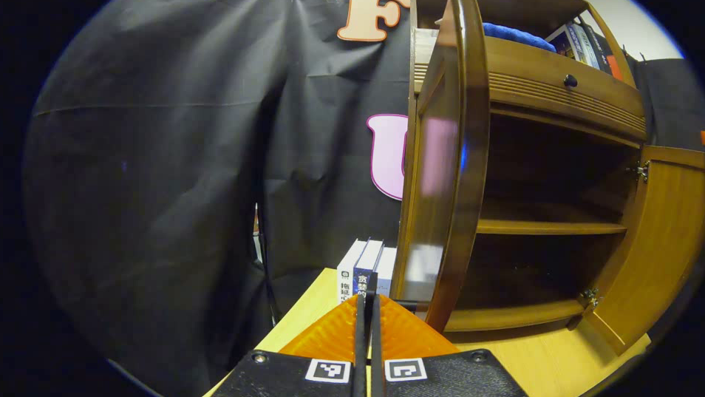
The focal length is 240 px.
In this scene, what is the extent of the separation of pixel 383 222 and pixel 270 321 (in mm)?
602

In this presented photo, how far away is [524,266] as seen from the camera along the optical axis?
61.0cm

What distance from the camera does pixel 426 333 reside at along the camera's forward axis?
9.3cm

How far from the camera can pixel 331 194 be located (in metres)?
0.748

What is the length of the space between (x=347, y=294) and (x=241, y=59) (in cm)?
67.5

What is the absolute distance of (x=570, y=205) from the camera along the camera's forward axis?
451mm

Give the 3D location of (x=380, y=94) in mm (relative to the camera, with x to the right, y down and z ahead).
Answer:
(78, -349, 638)

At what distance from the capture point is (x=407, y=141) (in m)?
0.342

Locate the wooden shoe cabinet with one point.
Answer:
[562,92]

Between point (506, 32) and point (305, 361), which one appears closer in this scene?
point (305, 361)

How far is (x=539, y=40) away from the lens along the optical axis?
221 millimetres

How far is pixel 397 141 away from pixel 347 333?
0.642 metres

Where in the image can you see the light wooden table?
(553, 362)

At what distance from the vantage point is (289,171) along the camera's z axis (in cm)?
65.8

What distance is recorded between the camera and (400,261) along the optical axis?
1.254ft

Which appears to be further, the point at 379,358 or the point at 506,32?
the point at 506,32

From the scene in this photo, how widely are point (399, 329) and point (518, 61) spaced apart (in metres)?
0.425

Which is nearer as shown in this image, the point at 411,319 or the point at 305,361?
the point at 305,361

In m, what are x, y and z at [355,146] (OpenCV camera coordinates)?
(0.007, -0.181, 0.701)
